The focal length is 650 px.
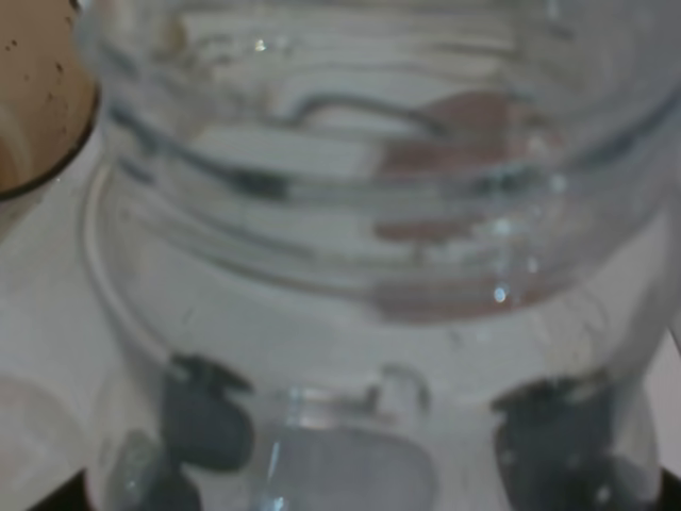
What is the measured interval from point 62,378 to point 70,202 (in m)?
0.065

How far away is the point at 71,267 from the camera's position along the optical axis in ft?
0.794

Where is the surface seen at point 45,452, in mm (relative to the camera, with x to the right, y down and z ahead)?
(-104, 69, 229)

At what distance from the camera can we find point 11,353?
0.751 ft

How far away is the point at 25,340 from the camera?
9.14 inches

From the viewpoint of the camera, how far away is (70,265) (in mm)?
241

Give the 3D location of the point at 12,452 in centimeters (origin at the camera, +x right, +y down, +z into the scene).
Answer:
(-11.3, 6.7, 22.3)

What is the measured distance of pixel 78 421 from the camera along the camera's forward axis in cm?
23.8

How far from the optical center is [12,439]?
224mm

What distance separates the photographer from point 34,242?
0.241 metres

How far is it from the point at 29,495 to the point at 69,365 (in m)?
0.045

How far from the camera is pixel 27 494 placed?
22.1 centimetres
